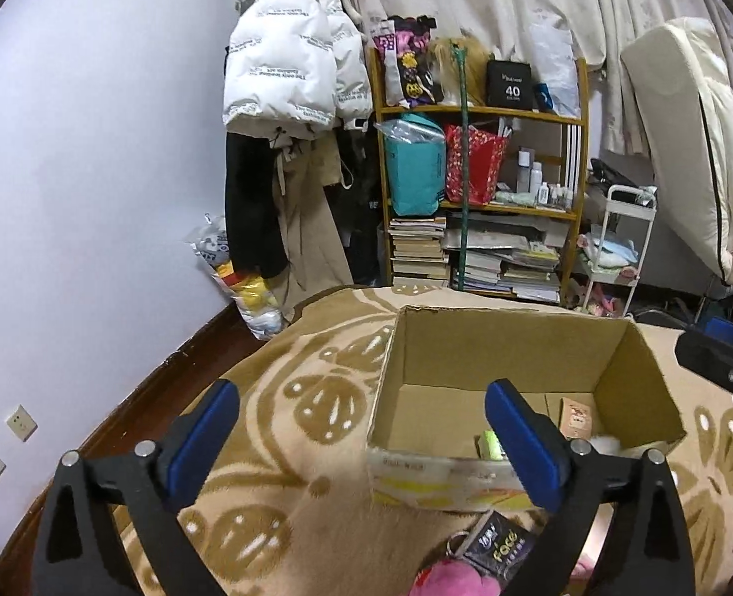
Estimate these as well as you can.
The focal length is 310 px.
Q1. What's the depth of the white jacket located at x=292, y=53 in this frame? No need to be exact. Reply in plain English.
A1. 54 cm or so.

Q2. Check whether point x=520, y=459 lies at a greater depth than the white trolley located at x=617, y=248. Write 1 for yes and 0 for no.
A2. 0

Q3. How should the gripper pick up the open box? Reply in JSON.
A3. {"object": "open box", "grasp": "pinch the top edge of one wall", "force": "gentle, to avoid crushing the wall", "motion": "lift slowly and keep it level so the contents stay inside"}

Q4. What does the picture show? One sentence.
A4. A robot's gripper jaws are in front of an open box on a patterned blanket, with a crowded shelf and hanging clothes in the background.

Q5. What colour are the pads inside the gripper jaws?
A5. The pads are blue.

